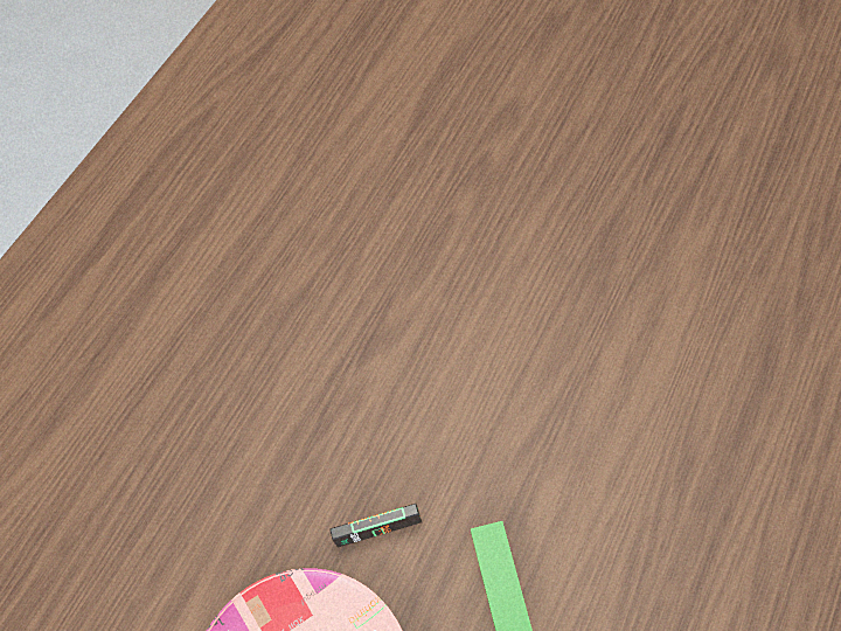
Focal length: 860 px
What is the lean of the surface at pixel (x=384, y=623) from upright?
67°.
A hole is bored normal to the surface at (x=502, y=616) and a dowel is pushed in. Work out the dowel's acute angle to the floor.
90°.
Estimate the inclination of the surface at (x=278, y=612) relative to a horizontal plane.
1°.
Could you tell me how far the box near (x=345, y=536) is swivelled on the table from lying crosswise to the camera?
15°.
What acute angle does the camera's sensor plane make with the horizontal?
29°.
